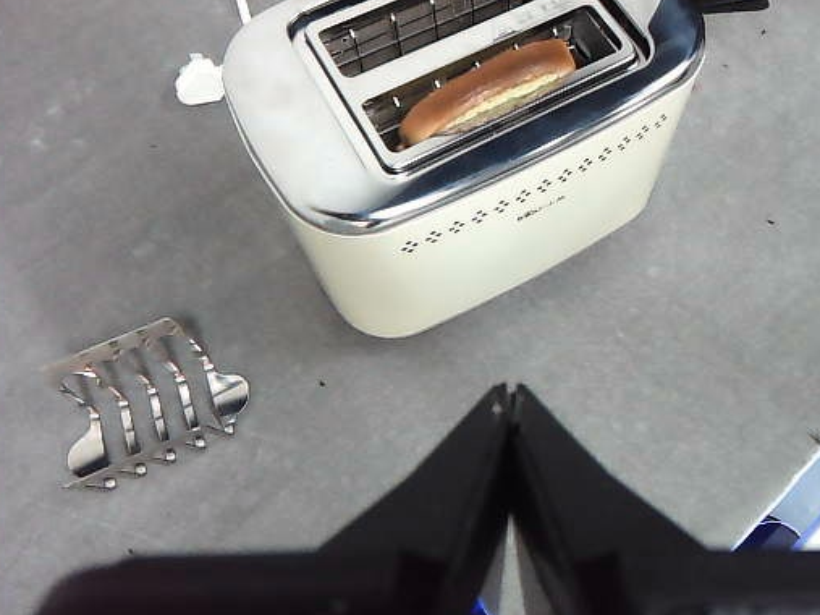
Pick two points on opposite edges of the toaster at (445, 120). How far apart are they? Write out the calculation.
True size ≈ 24.6 cm
Opposite edges: (280, 203), (685, 0)
Size in the image = √((685 − 280)² + (203 − 0)²) = 453 px
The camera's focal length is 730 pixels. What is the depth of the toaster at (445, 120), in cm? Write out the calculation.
Depth = focal length × true size / size in the image = 730 × 24.6 / 453 = 39.6 cm
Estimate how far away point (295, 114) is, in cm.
36.8
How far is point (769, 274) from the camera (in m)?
0.543
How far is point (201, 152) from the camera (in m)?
0.570
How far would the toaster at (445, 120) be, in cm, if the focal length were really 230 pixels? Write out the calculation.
Depth = focal length × true size / size in the image = 230 × 24.6 / 453 = 12.5 cm
